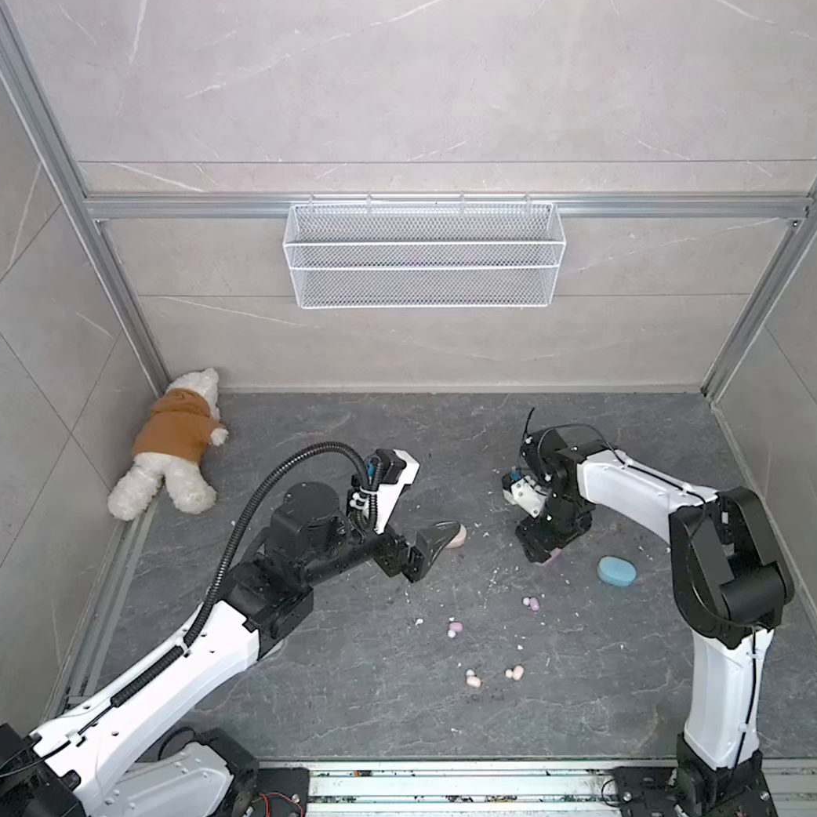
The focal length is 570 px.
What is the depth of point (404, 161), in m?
0.90
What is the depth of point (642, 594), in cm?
93.9
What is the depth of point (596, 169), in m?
0.91
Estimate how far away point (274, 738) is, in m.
0.80
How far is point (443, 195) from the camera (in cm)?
92.2
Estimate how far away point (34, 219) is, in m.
0.84
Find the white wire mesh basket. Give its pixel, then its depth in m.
(528, 240), 0.941 m
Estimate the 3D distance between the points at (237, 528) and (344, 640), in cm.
42.7
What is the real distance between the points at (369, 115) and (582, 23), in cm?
31.0
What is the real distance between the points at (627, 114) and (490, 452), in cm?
60.2
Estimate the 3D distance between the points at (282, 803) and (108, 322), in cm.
86.3
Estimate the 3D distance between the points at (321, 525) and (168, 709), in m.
0.20
